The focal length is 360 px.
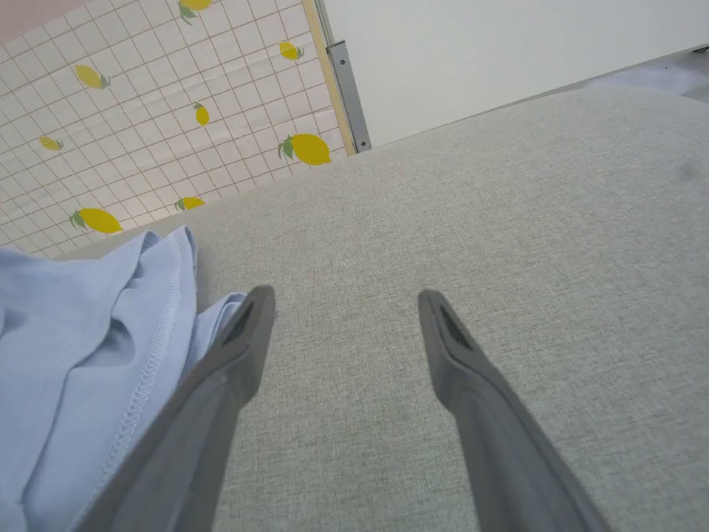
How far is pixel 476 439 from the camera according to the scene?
7.1 cm

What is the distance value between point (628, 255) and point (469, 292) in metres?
0.082

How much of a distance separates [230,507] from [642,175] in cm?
30.1

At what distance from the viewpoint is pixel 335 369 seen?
0.182 metres

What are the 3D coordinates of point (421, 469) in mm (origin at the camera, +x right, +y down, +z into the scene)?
(26, 78, 141)

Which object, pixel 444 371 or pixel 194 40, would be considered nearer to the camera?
pixel 444 371

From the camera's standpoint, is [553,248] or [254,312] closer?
[254,312]

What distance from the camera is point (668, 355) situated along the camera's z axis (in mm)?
148

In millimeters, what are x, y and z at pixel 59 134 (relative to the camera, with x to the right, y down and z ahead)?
(-678, -304, 778)

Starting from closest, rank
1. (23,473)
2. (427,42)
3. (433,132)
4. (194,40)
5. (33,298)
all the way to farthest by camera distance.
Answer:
(23,473) < (33,298) < (433,132) < (194,40) < (427,42)

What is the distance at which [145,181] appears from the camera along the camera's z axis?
2.892 feet

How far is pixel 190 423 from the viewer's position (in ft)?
0.208

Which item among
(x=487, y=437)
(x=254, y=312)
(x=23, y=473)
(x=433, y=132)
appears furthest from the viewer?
(x=433, y=132)

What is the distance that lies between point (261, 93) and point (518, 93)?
733mm

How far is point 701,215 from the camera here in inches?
7.92

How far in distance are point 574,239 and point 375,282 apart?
0.373 feet

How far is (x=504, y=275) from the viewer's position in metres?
0.201

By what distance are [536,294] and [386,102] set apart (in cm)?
96.4

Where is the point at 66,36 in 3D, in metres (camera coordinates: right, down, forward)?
(-0.577, -0.461, 0.669)

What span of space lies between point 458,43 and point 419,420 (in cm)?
106.0

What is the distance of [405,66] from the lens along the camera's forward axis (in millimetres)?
973

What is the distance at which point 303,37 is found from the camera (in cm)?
74.1

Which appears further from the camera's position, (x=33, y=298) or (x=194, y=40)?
(x=194, y=40)
